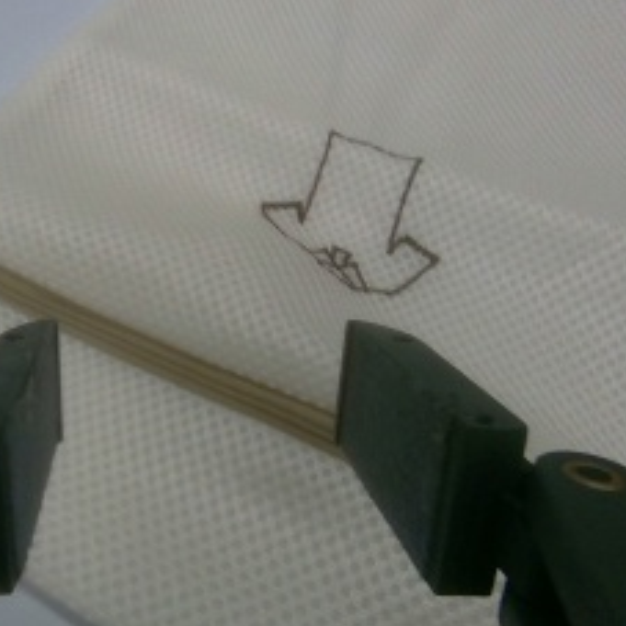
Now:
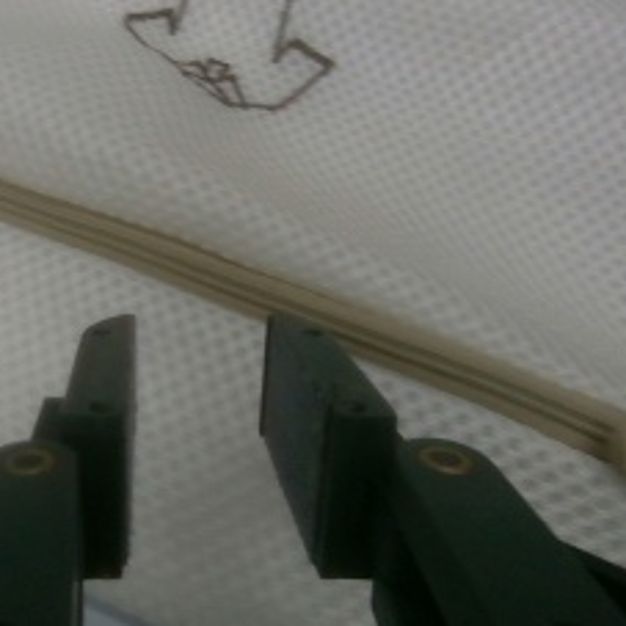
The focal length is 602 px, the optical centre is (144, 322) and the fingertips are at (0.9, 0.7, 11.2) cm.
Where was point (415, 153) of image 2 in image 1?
[512, 341]
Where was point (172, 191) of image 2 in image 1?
[293, 359]
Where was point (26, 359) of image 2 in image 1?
[148, 486]
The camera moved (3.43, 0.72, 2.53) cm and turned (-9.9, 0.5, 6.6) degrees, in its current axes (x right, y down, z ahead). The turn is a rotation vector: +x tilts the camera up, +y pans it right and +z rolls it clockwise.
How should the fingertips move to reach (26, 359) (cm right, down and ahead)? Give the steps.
Same point in image 1: (148, 486)
Lens distortion: small
Without the rotation = (148, 486) rotated by (9.9, -0.5, -6.6) degrees = (155, 377)
Parallax in x = 155 − 26 = 129 px
Pixels from centre = 155 − 144 = 11 px
Depth = (focal length × move right − pixels from centre × move ahead) / parallax = (602 × 3.43 − 11 × 2.53) / 129 = (2064.86 − 27.83) / 129 = 2037.03 / 129 = 15.8 cm
Right of the camera = (x − centre x) × depth / focal length = (26 − 144) × 15.8 / 602 = -3.1 cm
Down from the camera = (y − centre y) × depth / focal length = (359 − 322) × 15.8 / 602 = 1.0 cm
From the fingertips = (right, down, depth) − fingertips = (-3.1, 1.0, 15.8) − (0.9, 0.7, 11.2) = (-4.0, 0.3, 4.6) cm
Would the fingertips close on that exact spot? no
